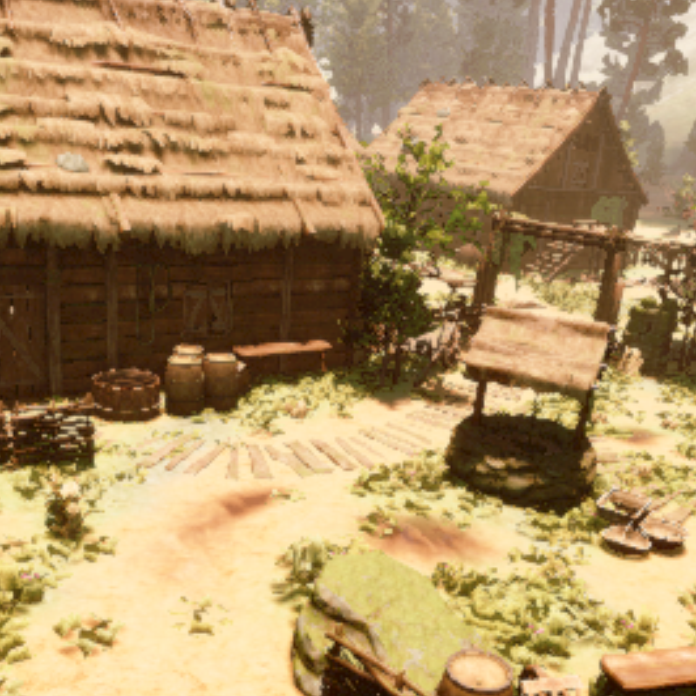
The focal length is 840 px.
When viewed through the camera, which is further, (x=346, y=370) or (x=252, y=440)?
(x=346, y=370)

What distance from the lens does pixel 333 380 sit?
19060mm

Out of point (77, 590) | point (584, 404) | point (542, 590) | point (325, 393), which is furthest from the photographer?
point (325, 393)

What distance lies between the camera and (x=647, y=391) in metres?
20.8

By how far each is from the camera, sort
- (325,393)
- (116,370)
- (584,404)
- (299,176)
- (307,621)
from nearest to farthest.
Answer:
(307,621)
(584,404)
(116,370)
(325,393)
(299,176)

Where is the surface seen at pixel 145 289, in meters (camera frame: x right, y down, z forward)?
(-4.10, -1.10, 17.38)

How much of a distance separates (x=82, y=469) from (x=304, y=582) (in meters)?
5.13

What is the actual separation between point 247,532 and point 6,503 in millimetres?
3517

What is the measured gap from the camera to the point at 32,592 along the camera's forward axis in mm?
9928

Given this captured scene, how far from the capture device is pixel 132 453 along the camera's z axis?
47.8 feet

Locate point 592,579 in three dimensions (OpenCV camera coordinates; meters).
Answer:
(3.47, 3.32, 11.47)

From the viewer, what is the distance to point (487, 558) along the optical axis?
11.8m

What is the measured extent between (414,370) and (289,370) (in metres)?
3.22

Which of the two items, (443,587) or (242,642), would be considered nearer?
(242,642)

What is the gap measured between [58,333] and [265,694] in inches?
394

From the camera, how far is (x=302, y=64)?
21135mm

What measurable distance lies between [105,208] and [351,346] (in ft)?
21.9

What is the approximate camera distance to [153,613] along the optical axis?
9.96 metres

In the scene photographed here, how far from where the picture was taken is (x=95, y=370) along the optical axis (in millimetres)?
17155

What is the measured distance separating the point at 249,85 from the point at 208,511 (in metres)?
11.3

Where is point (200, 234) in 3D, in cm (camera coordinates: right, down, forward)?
(-295, -219, 1731)

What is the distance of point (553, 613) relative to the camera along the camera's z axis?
980 cm

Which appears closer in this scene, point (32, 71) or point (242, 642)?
point (242, 642)
